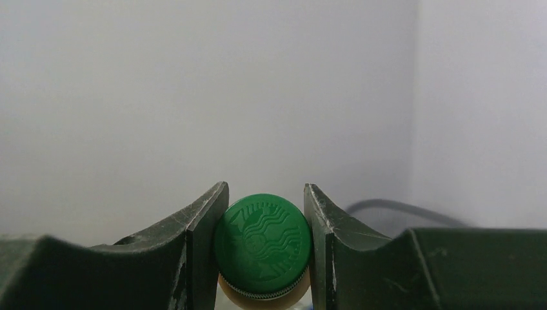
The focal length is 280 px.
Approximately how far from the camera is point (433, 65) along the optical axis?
1.842 ft

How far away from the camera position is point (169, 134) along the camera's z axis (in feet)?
2.03

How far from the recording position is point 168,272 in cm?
6.7

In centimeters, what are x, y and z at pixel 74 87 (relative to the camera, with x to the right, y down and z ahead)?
(-41.4, -13.4, 56.1)

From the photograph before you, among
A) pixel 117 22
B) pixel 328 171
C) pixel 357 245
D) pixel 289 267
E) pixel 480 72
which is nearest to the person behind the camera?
pixel 357 245

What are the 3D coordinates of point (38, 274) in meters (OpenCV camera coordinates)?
(-0.031, 0.015, 0.035)

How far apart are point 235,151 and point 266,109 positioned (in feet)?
0.41

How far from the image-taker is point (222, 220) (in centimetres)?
10.7

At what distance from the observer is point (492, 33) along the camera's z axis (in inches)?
16.79

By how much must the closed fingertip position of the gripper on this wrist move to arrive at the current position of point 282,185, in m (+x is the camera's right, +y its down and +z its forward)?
(0.016, 0.061, 0.551)

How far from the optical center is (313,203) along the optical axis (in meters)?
0.11

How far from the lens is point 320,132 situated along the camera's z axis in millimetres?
647

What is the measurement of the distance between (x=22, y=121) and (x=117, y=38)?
0.939ft

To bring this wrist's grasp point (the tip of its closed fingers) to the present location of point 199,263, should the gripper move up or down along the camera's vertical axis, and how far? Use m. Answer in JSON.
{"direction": "down", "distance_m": 0.018}

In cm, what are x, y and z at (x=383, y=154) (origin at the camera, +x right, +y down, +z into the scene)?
(25.7, 0.2, 68.4)

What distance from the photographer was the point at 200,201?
0.11 metres

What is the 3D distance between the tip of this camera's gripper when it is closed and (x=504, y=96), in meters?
0.45

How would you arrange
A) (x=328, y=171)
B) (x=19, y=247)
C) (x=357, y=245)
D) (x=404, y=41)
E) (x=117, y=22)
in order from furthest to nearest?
(x=328, y=171) → (x=404, y=41) → (x=117, y=22) → (x=357, y=245) → (x=19, y=247)

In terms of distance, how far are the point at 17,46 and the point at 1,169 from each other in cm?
28.9

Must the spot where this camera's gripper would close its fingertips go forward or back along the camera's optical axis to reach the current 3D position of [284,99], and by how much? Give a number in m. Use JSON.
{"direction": "forward", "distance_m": 0.446}

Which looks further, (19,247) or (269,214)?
(269,214)

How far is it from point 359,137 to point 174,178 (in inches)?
17.75

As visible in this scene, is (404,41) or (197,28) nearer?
(197,28)

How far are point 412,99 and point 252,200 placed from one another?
62.2cm

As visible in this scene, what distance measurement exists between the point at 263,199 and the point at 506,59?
483mm

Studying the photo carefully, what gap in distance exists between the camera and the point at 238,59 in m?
0.55

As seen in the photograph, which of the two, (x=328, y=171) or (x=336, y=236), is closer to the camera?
(x=336, y=236)
